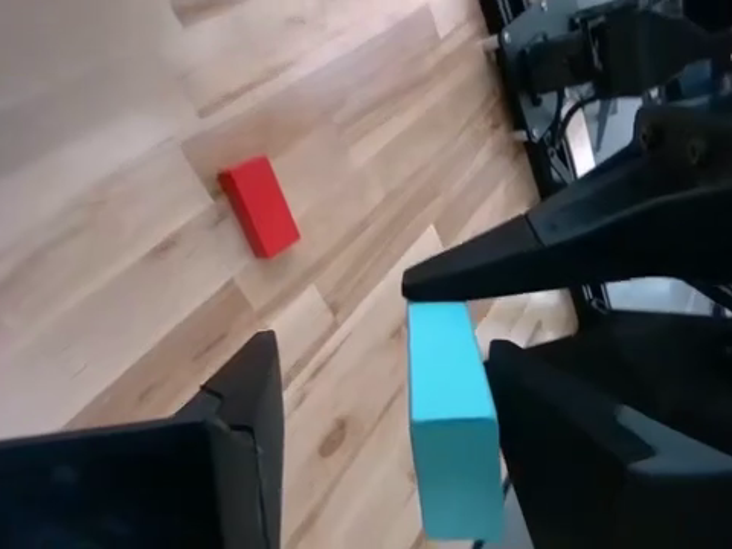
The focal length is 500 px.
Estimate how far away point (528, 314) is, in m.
0.59
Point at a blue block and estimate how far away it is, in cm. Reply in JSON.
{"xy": [453, 409], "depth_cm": 8.6}
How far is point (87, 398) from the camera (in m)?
0.25
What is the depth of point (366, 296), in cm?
39.6
